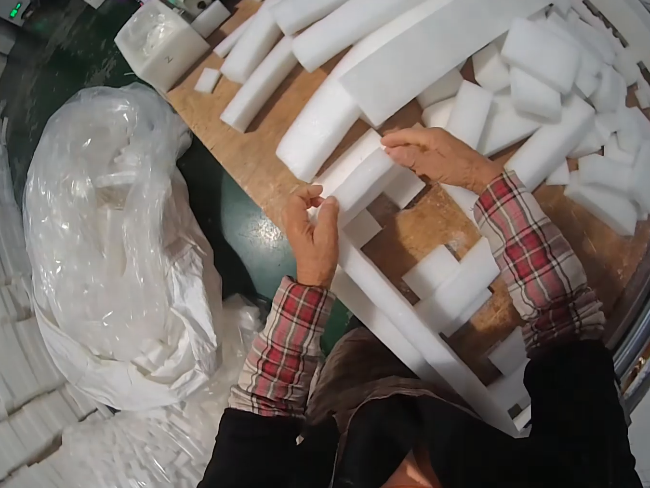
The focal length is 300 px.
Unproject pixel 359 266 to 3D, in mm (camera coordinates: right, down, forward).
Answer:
(42, 27, 357)

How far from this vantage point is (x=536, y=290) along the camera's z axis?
0.776 feet

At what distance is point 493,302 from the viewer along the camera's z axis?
0.446 metres

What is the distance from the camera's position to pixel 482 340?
448 mm

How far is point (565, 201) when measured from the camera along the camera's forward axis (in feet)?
1.355

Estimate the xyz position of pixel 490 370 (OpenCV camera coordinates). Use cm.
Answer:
(29.7, 23.3, 44.5)

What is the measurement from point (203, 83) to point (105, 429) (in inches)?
64.13

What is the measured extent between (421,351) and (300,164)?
0.300 meters

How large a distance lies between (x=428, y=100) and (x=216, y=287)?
93.3 centimetres

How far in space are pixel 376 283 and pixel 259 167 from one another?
0.287m

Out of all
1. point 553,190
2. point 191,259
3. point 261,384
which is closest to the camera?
point 261,384

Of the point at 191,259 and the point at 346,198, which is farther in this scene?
the point at 191,259

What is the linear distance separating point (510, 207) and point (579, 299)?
11.9cm

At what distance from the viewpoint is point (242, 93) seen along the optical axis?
439 mm

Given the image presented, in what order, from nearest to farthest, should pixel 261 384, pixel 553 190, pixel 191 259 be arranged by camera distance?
pixel 261 384 < pixel 553 190 < pixel 191 259

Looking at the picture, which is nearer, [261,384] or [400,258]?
[261,384]

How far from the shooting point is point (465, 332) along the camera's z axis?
1.490ft

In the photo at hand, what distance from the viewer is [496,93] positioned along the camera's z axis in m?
0.363

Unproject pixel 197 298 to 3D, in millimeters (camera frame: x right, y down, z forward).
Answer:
(-449, 192, 966)

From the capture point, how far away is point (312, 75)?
0.470 metres

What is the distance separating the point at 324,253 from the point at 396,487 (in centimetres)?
25.2

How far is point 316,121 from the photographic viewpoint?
0.394m
